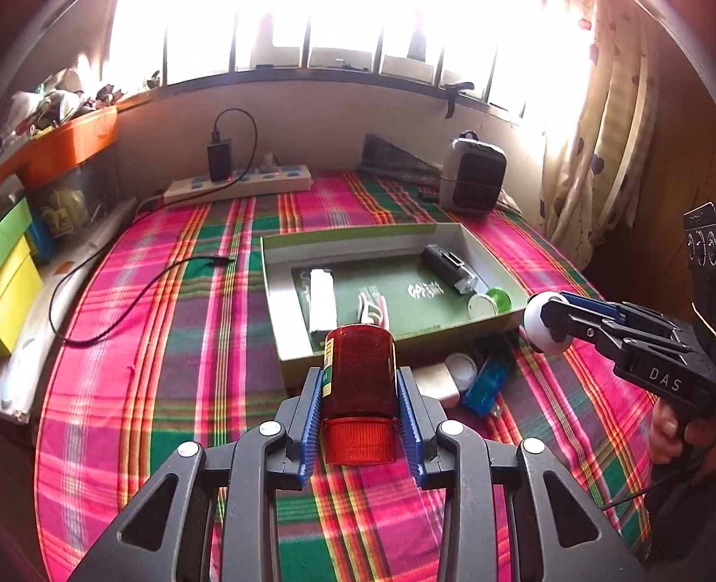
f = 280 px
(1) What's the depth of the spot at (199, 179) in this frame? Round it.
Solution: roughly 39 cm
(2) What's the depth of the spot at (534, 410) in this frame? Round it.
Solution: roughly 19 cm
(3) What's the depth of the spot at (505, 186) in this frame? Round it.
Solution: roughly 63 cm
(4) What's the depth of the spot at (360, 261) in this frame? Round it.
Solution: roughly 29 cm
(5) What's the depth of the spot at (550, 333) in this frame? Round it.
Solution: roughly 15 cm
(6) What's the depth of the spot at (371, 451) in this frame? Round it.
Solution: roughly 9 cm
